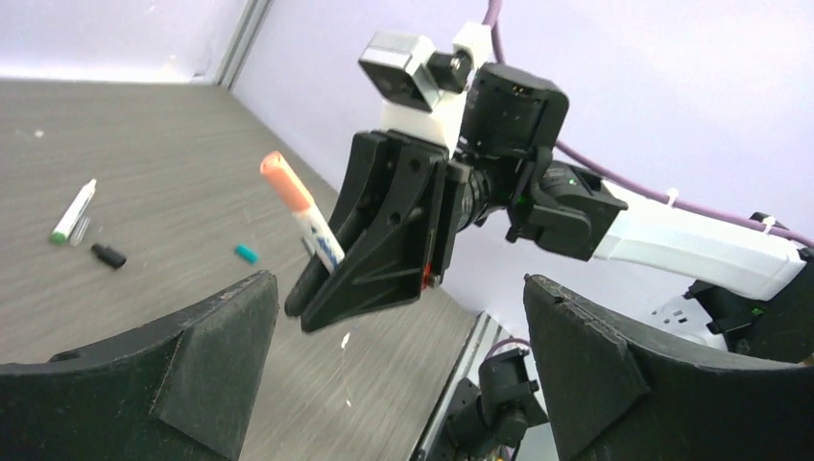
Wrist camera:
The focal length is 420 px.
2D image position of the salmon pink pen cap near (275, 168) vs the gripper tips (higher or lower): higher
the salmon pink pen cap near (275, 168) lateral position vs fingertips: 0.06 m left
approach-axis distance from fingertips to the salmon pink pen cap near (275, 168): 0.06 m
